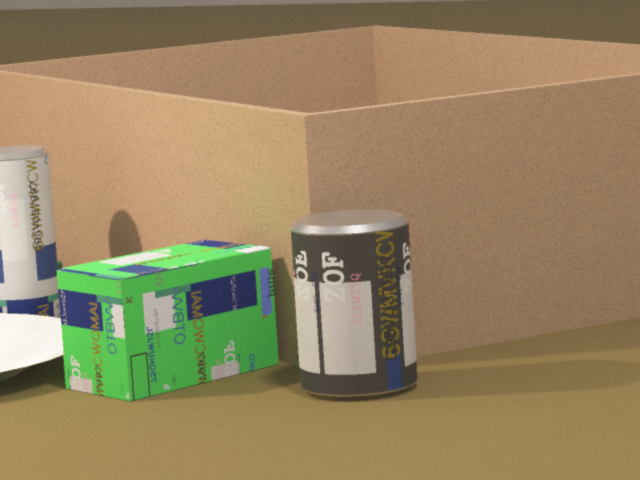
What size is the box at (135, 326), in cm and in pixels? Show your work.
Real span ≈ 14.3 cm
Edges: (62, 341), (273, 299)
Apparent span = sqrt((273 - 62)^2 + (341 - 299)^2) = 215 px
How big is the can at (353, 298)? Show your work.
Real span ≈ 12.3 cm
Edges: (348, 210), (359, 400)
Apparent span = sqrt((359 - 348)^2 + (400 - 210)^2) = 190 px
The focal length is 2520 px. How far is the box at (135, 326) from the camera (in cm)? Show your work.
Distance = focal length * real span / apparent span = 2520 * 14.3 / 215 = 167.6 cm
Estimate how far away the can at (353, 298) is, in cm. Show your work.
Distance = focal length * real span / apparent span = 2520 * 12.3 / 190 = 163.1 cm
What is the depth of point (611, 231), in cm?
175.0
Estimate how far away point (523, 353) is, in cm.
167.4
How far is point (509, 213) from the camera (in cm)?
170.7
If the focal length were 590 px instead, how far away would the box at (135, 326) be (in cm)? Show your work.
Distance = focal length * real span / apparent span = 590 * 14.3 / 215 = 39.2 cm
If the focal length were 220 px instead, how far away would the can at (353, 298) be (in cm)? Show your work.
Distance = focal length * real span / apparent span = 220 * 12.3 / 190 = 14.2 cm
